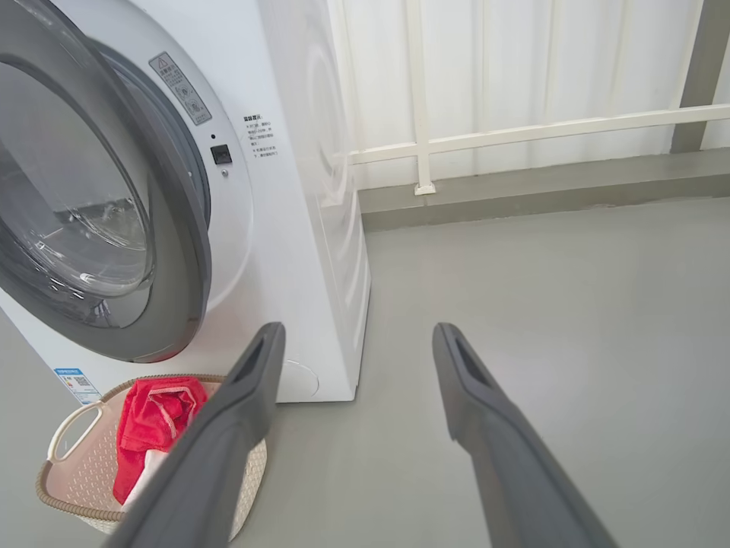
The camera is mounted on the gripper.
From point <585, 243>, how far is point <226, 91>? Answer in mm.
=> 1051 mm
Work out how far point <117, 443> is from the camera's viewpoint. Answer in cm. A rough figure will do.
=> 55 cm
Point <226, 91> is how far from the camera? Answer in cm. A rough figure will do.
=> 43 cm
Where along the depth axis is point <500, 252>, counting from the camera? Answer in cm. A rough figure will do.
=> 114 cm
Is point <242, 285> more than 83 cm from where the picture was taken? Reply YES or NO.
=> NO
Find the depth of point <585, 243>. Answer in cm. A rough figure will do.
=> 111 cm
